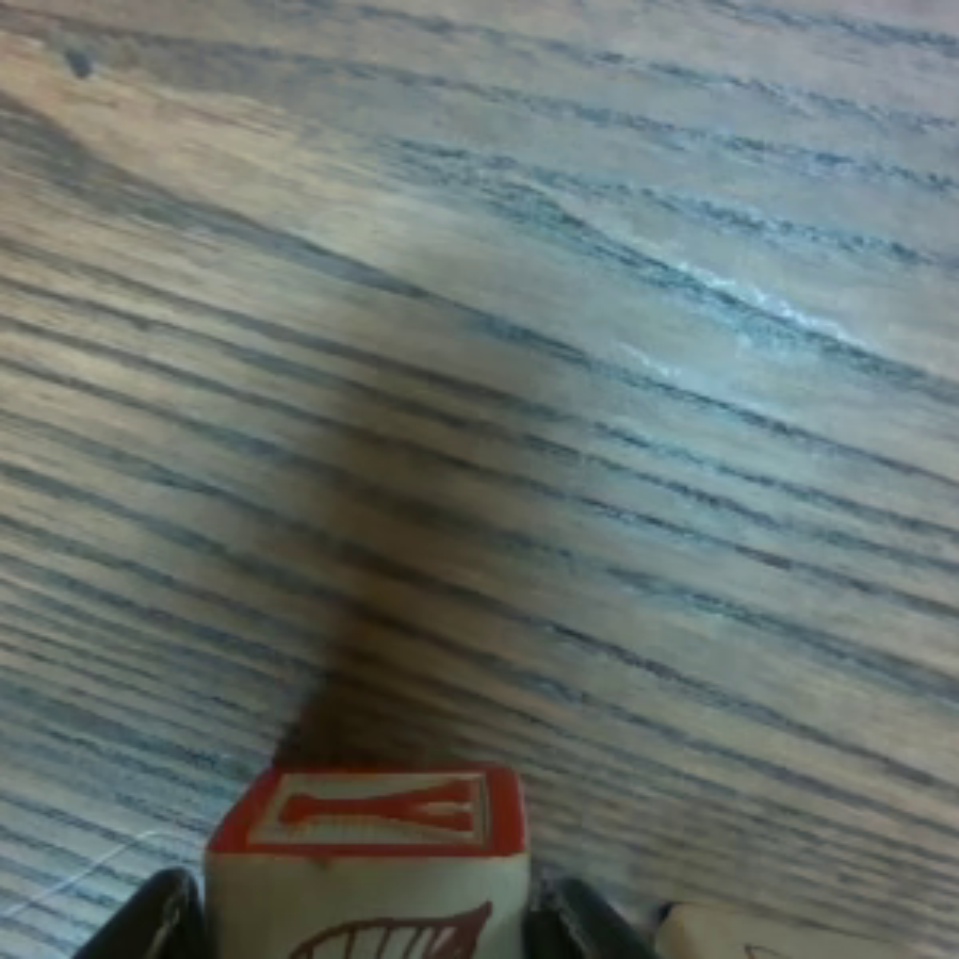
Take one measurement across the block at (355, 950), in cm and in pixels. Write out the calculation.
Actual size ≈ 2.5 cm
Edge pixels: (216, 952), (520, 948)
Size in the image = √((520 - 216)² + (952 - 948)²) = 304 px
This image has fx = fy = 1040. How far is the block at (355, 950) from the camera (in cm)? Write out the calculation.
Depth = focal length · actual size / size in the image = 1040 · 2.5 / 304 = 8.6 cm
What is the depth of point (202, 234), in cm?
11.9
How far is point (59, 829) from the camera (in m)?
0.126
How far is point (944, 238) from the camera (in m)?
0.112
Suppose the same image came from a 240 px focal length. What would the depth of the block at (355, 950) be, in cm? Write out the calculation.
Depth = focal length · actual size / size in the image = 240 · 2.5 / 304 = 2.0 cm
